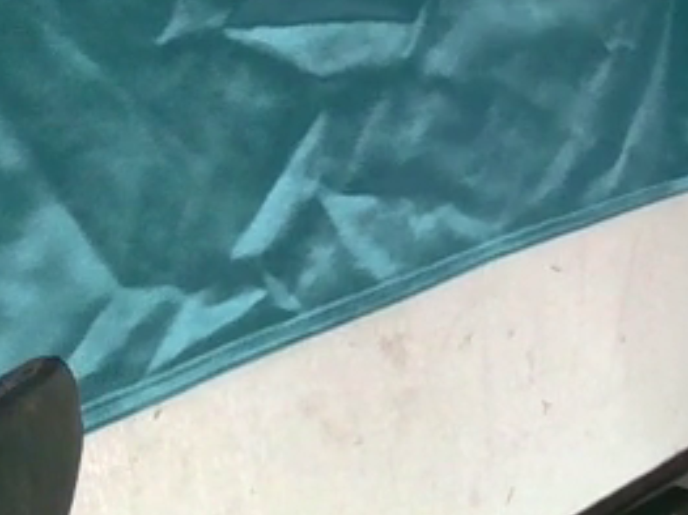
Pixel <11, 111> has a depth from the camera of 0.29 m.
Between pixel <43, 105> and pixel <453, 377>, the one more in the foreground is pixel <43, 105>.
Judging by eye, pixel <150, 440> is 0.34 m from the camera.
